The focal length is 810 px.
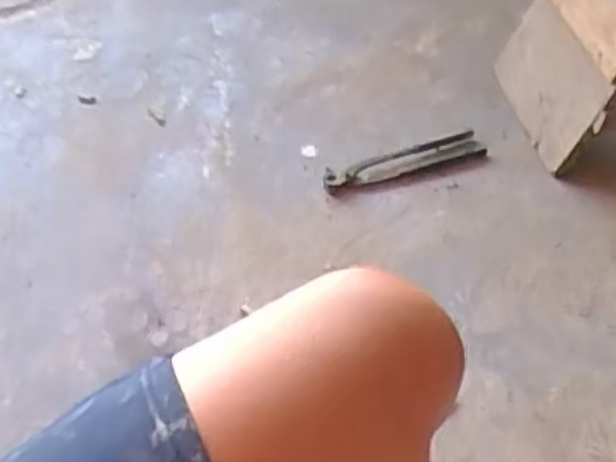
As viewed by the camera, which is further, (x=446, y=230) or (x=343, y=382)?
(x=446, y=230)

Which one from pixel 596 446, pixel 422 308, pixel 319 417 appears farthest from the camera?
pixel 596 446

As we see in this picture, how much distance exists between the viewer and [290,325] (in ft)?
1.482

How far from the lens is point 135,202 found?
1.061 metres

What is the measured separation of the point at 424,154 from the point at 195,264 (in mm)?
330

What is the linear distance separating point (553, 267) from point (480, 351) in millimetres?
182

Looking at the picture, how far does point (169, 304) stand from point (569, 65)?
56.3 centimetres

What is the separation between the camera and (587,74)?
942 millimetres

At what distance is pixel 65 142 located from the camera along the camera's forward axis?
1156mm

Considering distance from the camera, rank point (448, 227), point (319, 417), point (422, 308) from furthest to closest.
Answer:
point (448, 227), point (422, 308), point (319, 417)

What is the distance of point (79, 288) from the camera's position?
0.959 metres

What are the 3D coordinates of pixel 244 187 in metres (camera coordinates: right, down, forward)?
(-0.084, -0.057, 1.075)

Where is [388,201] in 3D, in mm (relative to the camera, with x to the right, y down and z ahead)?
(100, -37, 1005)

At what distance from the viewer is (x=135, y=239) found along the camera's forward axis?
100.8 cm

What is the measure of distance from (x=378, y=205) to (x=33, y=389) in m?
0.447

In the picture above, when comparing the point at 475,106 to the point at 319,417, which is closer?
the point at 319,417

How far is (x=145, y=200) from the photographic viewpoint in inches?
41.70

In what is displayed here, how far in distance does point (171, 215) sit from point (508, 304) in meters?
0.431

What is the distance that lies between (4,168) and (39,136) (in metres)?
0.066

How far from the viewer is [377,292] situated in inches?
18.22

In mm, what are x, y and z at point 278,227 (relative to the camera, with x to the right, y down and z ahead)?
(-37, -4, 1017)

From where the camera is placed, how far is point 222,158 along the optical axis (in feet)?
3.615

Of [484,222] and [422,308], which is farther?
[484,222]
